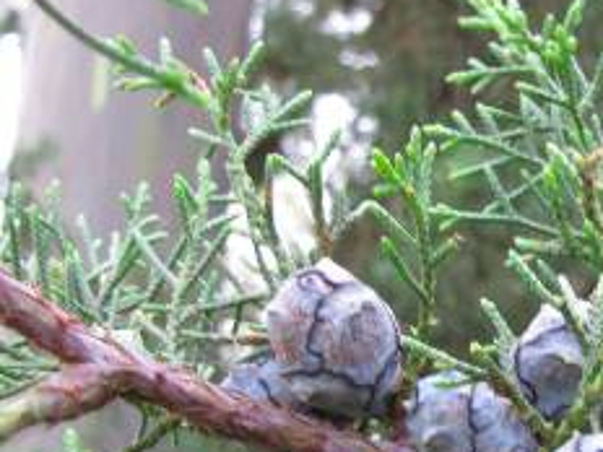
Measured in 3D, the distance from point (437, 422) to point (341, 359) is 0.01 metres.
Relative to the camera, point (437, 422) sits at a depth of 0.18 metres.
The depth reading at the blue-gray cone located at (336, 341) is 0.18 metres.
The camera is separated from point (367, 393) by 0.18 metres.
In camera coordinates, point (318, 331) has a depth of 0.18 metres.
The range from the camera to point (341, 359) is 0.18 metres.
